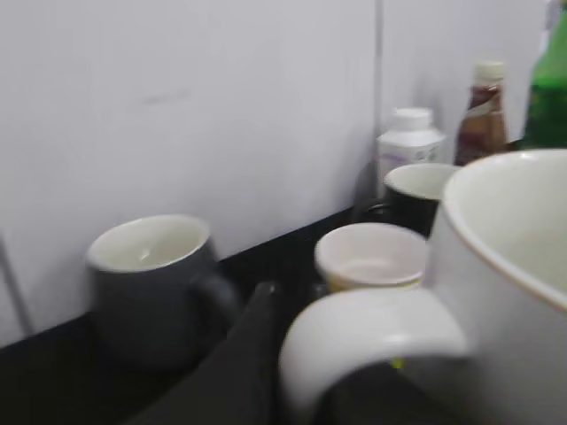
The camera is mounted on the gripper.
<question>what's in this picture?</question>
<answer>A slightly blurry close view of several mugs on a dark surface, with a few bottles behind them and a pale wall at the back.</answer>
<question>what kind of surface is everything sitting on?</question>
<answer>A dark, black-looking surface.</answer>
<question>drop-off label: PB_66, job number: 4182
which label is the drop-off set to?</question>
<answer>The drop-off label is PB_66.</answer>
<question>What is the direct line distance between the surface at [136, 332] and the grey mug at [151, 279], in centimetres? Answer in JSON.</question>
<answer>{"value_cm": 4.0}</answer>
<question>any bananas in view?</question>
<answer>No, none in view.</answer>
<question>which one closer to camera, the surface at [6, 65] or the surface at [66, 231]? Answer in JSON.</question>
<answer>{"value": "surface at [6, 65]"}</answer>
